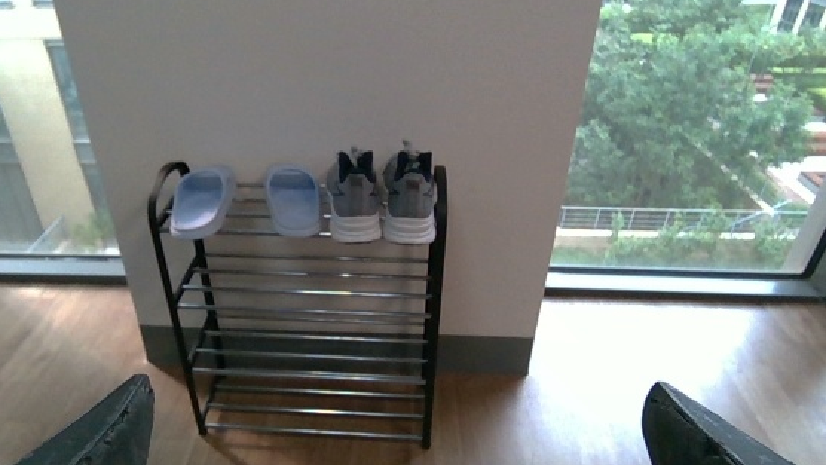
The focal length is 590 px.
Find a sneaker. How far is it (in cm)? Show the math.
Location: (352, 181)
Endpoints: (349, 155), (357, 241)
Apparent size = sqrt((357 - 349)^2 + (241 - 155)^2) = 86 px
True size ≈ 14.2 cm
Depth = focal length * true size / apparent size = 590 * 14.2 / 86 = 97.4 cm
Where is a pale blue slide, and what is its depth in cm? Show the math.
Location: (293, 196)
Endpoints: (293, 165), (293, 235)
Apparent size = 235 - 165 = 70 px
True size ≈ 12.3 cm
Depth = focal length * true size / apparent size = 590 * 12.3 / 70 = 103.7 cm
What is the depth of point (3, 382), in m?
1.359
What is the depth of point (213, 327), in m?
1.290
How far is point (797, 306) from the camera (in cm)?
153.0
